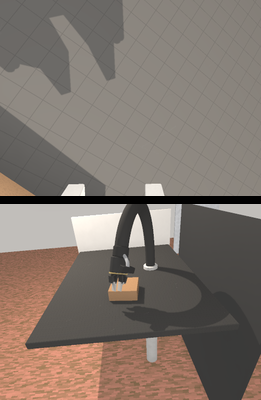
[request] Which object lies further away from the lens, the spot at <217, 98> or the spot at <129, 18>? Use a full sentence.
[reply] In terms of distance to the camera, between the spot at <217, 98> and the spot at <129, 18> the larger belongs to the spot at <217, 98>.
[request] Please compute the straight-line distance between the spot at <217, 98> and the spot at <95, 35>. Use a full sentence.
[reply] Measured in 3D, the distance from the spot at <217, 98> to the spot at <95, 35> is 111 mm.
[request] Estimate how far the spot at <94, 190> lies from the spot at <216, 159> in the physical scene. Use a full sentence.
[reply] distance from the spot at <216, 159> to the spot at <94, 190> is roughly 103 mm
[request] depth from camera for the spot at <94, 190>
Use a full sentence.
[reply] Along the camera's viewing axis, the spot at <94, 190> is 169 mm out.
[request] How far would I have to move to get from the spot at <190, 116> to the spot at <129, 18> in a straight line? Use a full sentence.
[reply] The straight-line distance between the spot at <190, 116> and the spot at <129, 18> is 88 mm.
